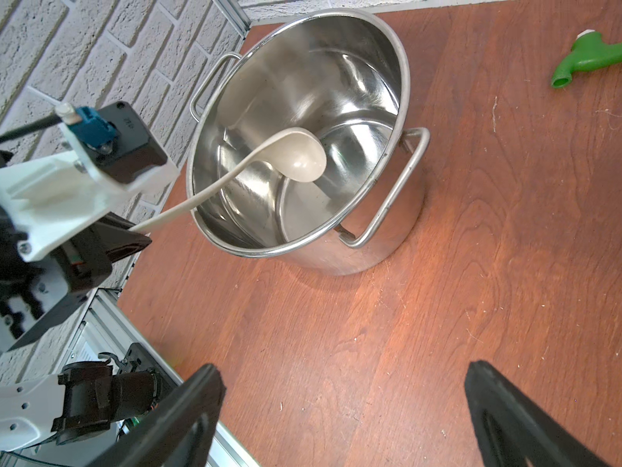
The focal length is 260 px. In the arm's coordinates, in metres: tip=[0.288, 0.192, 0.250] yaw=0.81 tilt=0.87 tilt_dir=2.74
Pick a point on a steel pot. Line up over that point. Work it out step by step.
Steel pot: pixel (324, 76)
Spot straight below the gripper: (428, 344)
Error right in the image ≈ -0.104 m
Error up in the image ≈ 0.333 m
Image right, in the arm's axes = (cos(yaw), sin(yaw)) = (cos(0.81), sin(0.81)) = (0.689, 0.724)
Image up, in the arm's axes = (-sin(yaw), cos(yaw)) = (-0.724, 0.689)
Move = error right × image right + error up × image up = -0.104 × (0.689, 0.724) + 0.333 × (-0.724, 0.689) = (-0.313, 0.154) m
Goal = tip + move = (0.288, 0.192) + (-0.313, 0.154) = (-0.025, 0.346) m
Length of the move = √((-0.313)² + 0.154²) = 0.349 m
Already lined up (within 0.02 m)? 0.349 ≥ 0.02, so no
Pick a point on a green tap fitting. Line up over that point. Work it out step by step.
Green tap fitting: pixel (593, 54)
Spot straight below the gripper: (428, 344)
Error right in the image ≈ 0.218 m
Error up in the image ≈ 0.303 m
Image right, in the arm's axes = (cos(yaw), sin(yaw)) = (cos(0.81), sin(0.81)) = (0.689, 0.724)
Image up, in the arm's axes = (-sin(yaw), cos(yaw)) = (-0.724, 0.689)
Move = error right × image right + error up × image up = 0.218 × (0.689, 0.724) + 0.303 × (-0.724, 0.689) = (-0.069, 0.367) m
Goal = tip + move = (0.288, 0.192) + (-0.069, 0.367) = (0.219, 0.559) m
Length of the move = √((-0.069)² + 0.367²) = 0.373 m
Already lined up (within 0.02 m)? 0.373 ≥ 0.02, so no
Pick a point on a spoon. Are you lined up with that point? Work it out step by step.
Spoon: pixel (292, 151)
Spot straight below the gripper: (428, 344)
Error right in the image ≈ -0.135 m
Error up in the image ≈ 0.213 m
Image right, in the arm's axes = (cos(yaw), sin(yaw)) = (cos(0.81), sin(0.81)) = (0.689, 0.724)
Image up, in the arm's axes = (-sin(yaw), cos(yaw)) = (-0.724, 0.689)
Move = error right × image right + error up × image up = -0.135 × (0.689, 0.724) + 0.213 × (-0.724, 0.689) = (-0.247, 0.049) m
Goal = tip + move = (0.288, 0.192) + (-0.247, 0.049) = (0.041, 0.241) m
Length of the move = √((-0.247)² + 0.049²) = 0.252 m
Lined up (within 0.02 m)? 0.252 ≥ 0.02, so no
